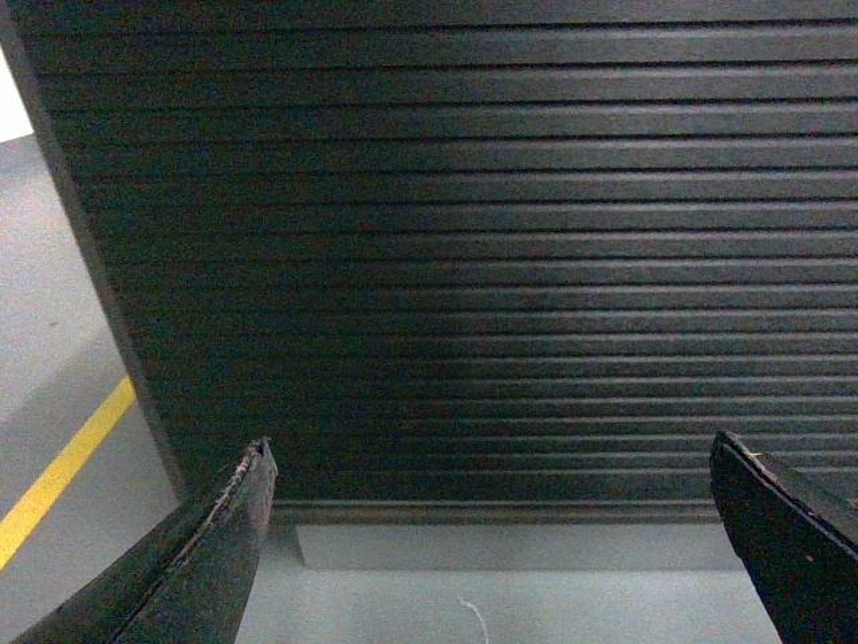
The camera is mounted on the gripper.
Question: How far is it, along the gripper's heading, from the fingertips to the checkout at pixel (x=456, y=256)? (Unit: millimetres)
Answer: Approximately 312 mm.

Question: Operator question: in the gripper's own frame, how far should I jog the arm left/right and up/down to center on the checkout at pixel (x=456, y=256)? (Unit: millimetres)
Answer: Right: 4 mm and down: 91 mm.

